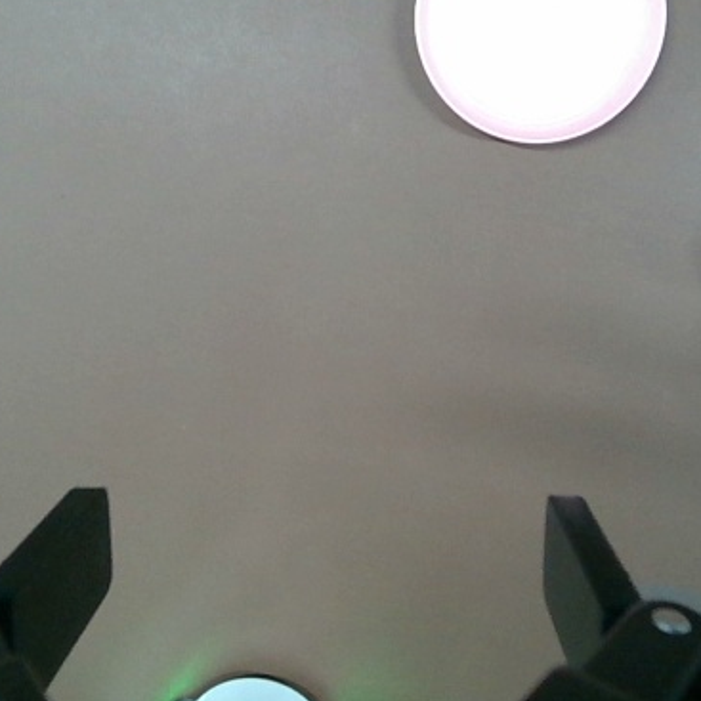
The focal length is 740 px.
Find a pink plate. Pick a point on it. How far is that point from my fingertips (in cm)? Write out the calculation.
Where the fingertips would meet: pixel (328, 538), depth ≈ 16.4 cm
Pink plate: pixel (541, 2), depth ≈ 60.2 cm
Forward = object depth − fingertip depth = 60.2 − 16.4 = 43.8 cm
Right of the fingertips ≈ 14.6 cm
Down from the fingertips ≈ -27.1 cm
Total distance = √(forward² + right² + down²) = √(43.8² + 14.6² + (-27.1)²) = 53.5 cm
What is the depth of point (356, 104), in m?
0.627
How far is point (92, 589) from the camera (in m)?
0.144
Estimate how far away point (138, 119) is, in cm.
63.8
